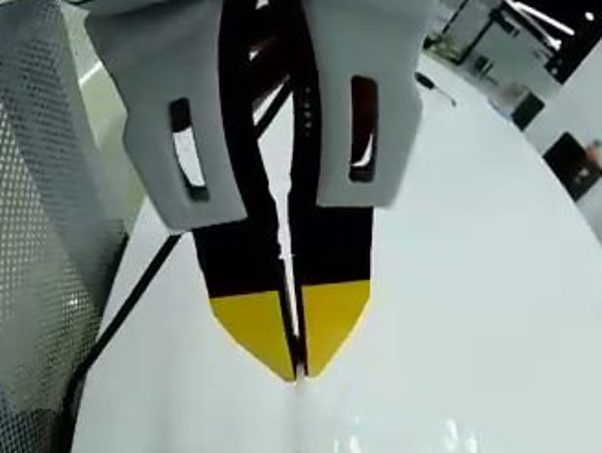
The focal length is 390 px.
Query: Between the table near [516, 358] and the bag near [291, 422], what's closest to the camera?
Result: The bag
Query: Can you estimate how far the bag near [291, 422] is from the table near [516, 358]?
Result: ~28 cm
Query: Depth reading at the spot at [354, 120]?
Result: ~10 cm
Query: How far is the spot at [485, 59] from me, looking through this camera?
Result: ~469 cm
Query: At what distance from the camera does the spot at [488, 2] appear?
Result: ~425 cm
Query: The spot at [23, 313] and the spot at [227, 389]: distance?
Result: ~12 cm
